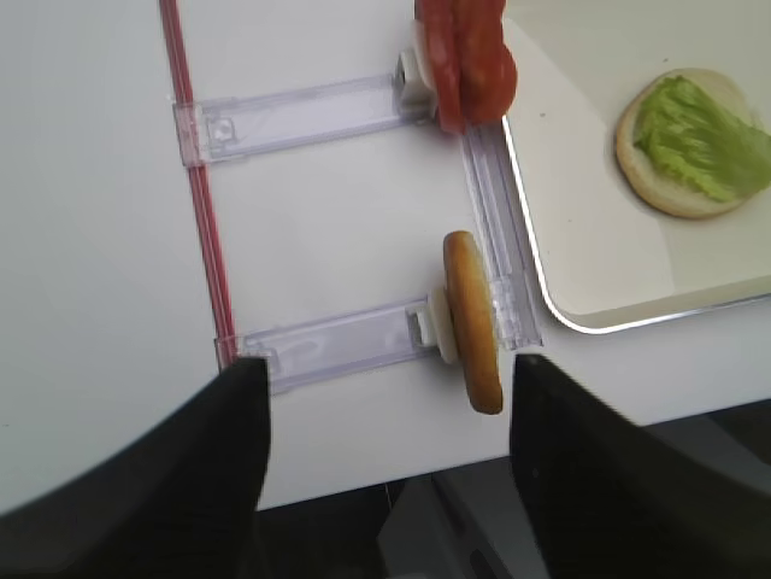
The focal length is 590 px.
Input: How much more must the gripper move forward for its fingers to be level with the tray seen at (x=619, y=264)?
Output: 0.229 metres.
Input: State the lateral offset of the tray seen at (x=619, y=264) with respect to the gripper tips.
Output: Right: 0.142 metres.
